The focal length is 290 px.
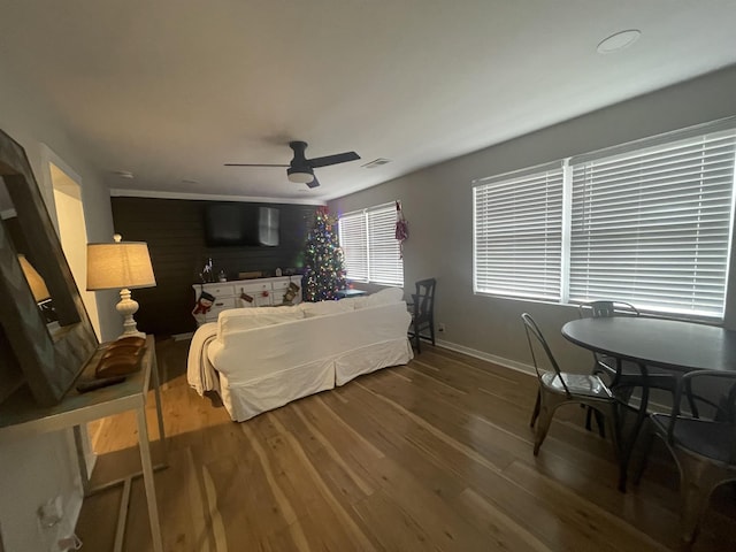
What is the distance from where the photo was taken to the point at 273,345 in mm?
2572

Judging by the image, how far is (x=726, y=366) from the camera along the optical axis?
4.57ft

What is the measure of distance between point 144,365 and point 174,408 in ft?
5.29

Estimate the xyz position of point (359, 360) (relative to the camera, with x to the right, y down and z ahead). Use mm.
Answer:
(-93, 916, 3170)

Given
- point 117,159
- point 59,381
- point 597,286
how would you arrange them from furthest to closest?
point 117,159, point 597,286, point 59,381

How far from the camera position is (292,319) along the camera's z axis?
8.98ft

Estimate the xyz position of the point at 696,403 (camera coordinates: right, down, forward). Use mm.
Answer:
(2506, 970, 2232)

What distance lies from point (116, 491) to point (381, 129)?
10.9ft

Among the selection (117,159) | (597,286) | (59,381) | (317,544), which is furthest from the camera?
(117,159)

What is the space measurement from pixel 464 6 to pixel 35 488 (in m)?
2.87

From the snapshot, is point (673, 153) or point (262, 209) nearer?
point (673, 153)

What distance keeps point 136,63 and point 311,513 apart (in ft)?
8.88

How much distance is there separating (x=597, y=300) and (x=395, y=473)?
236 centimetres

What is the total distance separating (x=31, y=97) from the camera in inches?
74.0

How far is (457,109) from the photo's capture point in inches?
96.1

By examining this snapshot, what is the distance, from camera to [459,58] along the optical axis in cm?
177

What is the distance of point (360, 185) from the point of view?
5.15 meters

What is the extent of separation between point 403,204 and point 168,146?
3072 millimetres

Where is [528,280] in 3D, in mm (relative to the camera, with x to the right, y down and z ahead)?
(1749, 44, 3188)

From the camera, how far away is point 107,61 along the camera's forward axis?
1652 mm

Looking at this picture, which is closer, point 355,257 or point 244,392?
point 244,392

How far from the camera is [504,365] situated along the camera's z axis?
3379mm

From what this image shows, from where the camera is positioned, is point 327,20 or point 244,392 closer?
point 327,20
